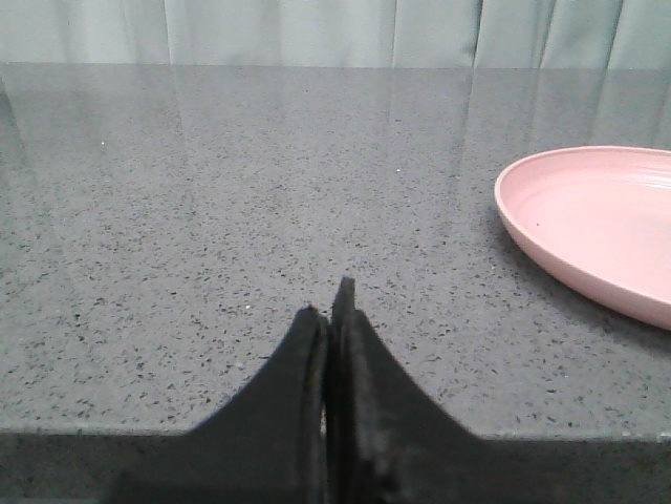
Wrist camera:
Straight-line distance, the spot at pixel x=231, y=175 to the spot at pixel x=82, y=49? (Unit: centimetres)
51 centimeters
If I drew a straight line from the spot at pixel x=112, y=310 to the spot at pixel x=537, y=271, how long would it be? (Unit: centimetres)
21 centimeters
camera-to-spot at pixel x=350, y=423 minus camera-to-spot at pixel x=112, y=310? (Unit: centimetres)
-16 centimeters
